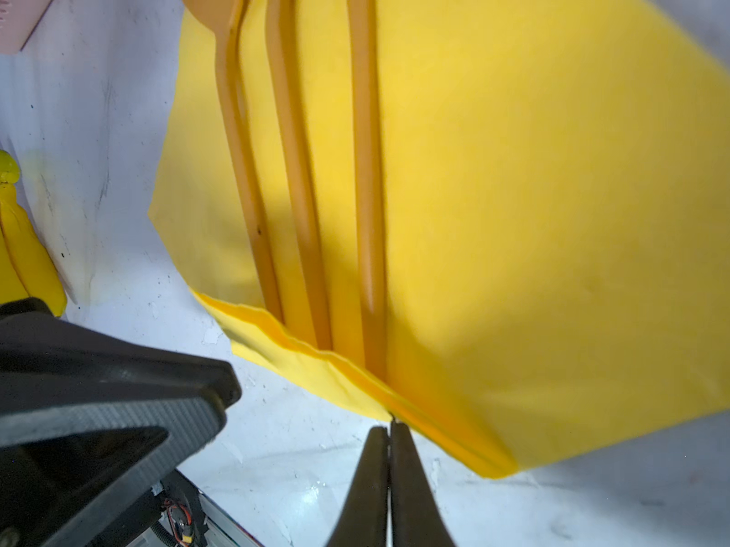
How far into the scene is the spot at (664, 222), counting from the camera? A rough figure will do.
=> around 6cm
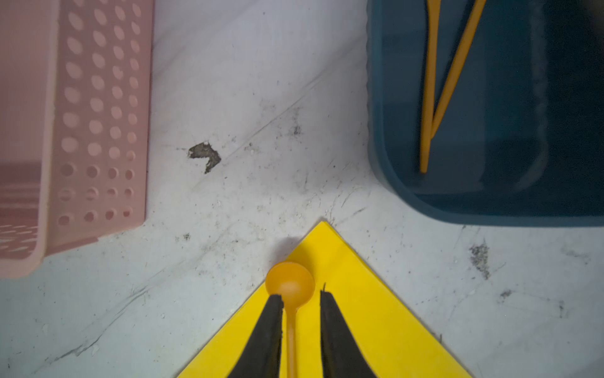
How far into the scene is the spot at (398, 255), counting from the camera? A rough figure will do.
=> around 18cm
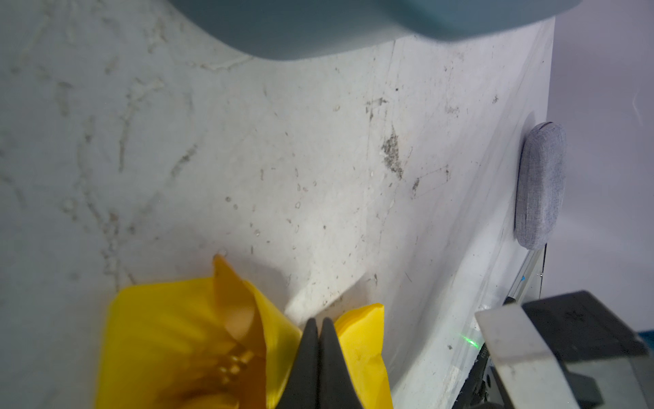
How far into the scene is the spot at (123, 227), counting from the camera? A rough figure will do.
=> around 7cm
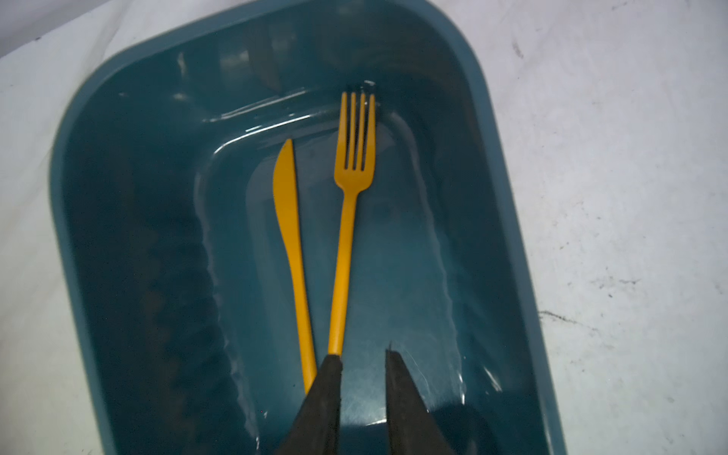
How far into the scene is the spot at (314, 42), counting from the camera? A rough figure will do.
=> around 11cm
